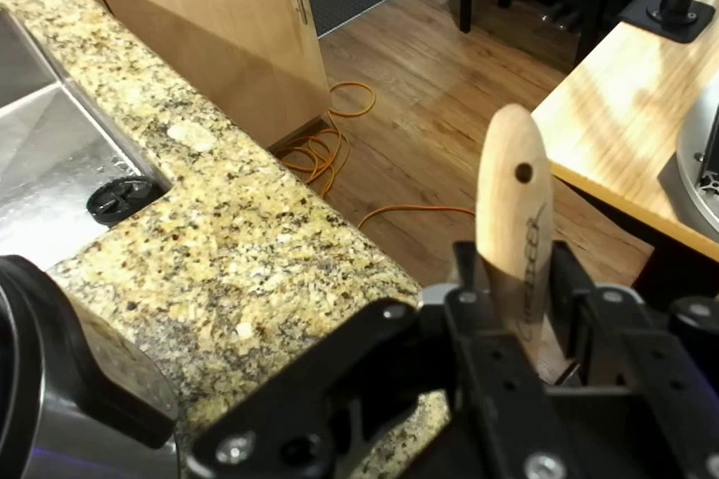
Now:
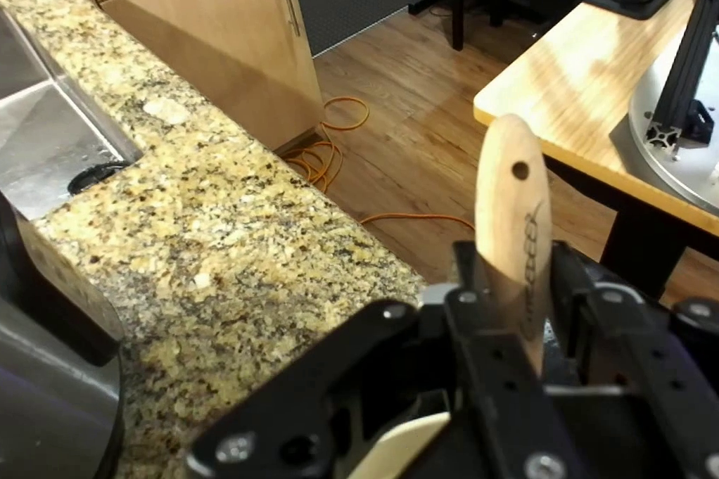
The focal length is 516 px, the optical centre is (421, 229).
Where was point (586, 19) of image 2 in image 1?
[626, 41]
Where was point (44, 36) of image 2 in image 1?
[56, 46]
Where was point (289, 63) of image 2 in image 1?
[296, 51]
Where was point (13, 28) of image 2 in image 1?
[19, 32]
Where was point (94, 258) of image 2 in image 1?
[131, 304]
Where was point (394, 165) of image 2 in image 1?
[402, 154]
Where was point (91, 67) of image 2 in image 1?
[109, 84]
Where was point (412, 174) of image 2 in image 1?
[421, 164]
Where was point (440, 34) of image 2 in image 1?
[446, 15]
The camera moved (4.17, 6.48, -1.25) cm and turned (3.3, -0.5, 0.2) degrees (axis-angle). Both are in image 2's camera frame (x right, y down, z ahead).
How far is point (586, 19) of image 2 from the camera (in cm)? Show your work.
Match in image 1: (626, 41)
Lens distortion: small
With the camera's turn undone = (626, 41) rotated by (-3.3, 0.5, -0.2) degrees = (627, 73)
Disparity in y = 73 - 19 = 54 px
Pixels from centre = 73 - 229 = -156 px
Depth = (focal length * move down - pixels from centre * move ahead) / disparity = (516 * 6.48 - (-156) * (-1.25)) / 54 = (3343.68 - 195) / 54 = 3148.68 / 54 = 58.3 cm
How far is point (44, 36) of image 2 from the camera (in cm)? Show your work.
Match in image 1: (56, 46)
Lens distortion: small
With the camera's turn undone = (56, 46) rotated by (-3.3, 0.5, -0.2) degrees = (69, 81)
Disparity in y = 81 - 36 = 45 px
Pixels from centre = 81 - 229 = -148 px
Depth = (focal length * move down - pixels from centre * move ahead) / disparity = (516 * 6.48 - (-148) * (-1.25)) / 45 = (3343.68 - 185) / 45 = 3158.68 / 45 = 70.2 cm
